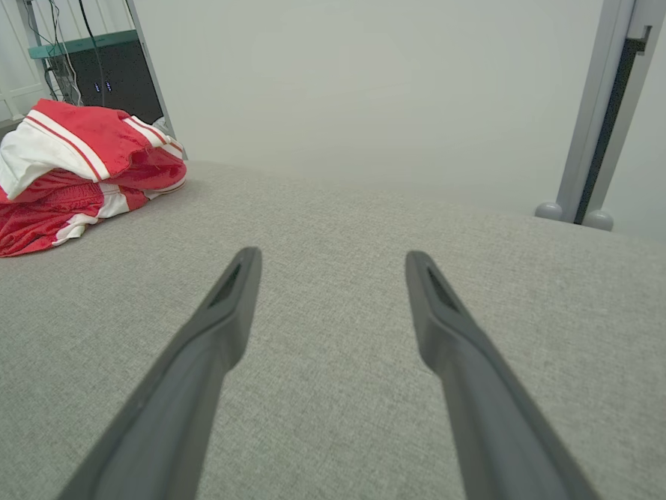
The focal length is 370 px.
the spot at pixel (334,266)-the spot at pixel (326,22) closer to camera = spot at pixel (334,266)
range to the spot at pixel (337,146) (centimeters) = 77.2
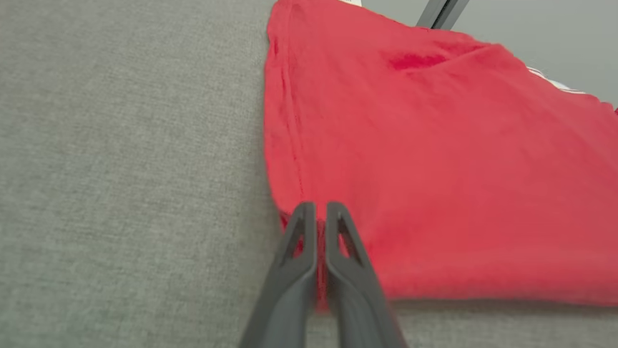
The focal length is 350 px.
the spot at pixel (501,167)-the spot at pixel (407,68) closer to camera = spot at pixel (501,167)
range to the spot at pixel (115,268) (centimeters) = 12.8
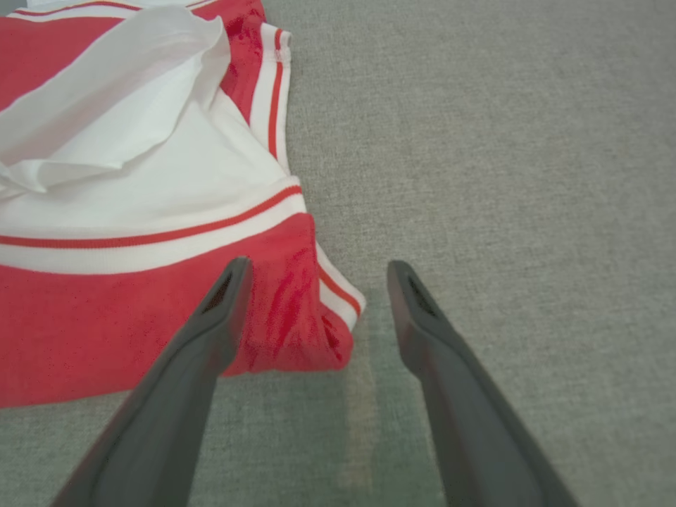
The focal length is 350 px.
the spot at pixel (410,129)-the spot at pixel (90,226) closer to camera = spot at pixel (90,226)
range to the spot at pixel (639,379) (centimeters) = 12.6
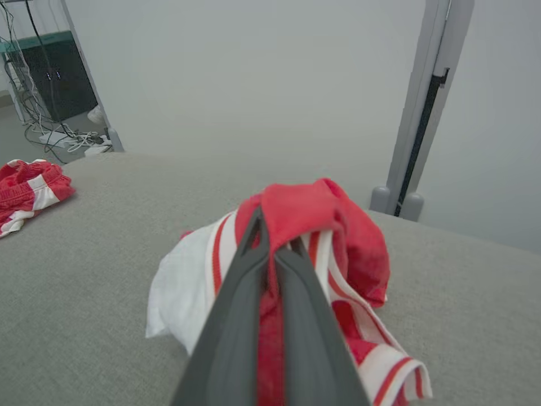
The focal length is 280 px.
the spot at pixel (429,300)-the spot at pixel (120,86) closer to camera = spot at pixel (429,300)
range to the spot at pixel (528,283) (centimeters) = 27.2
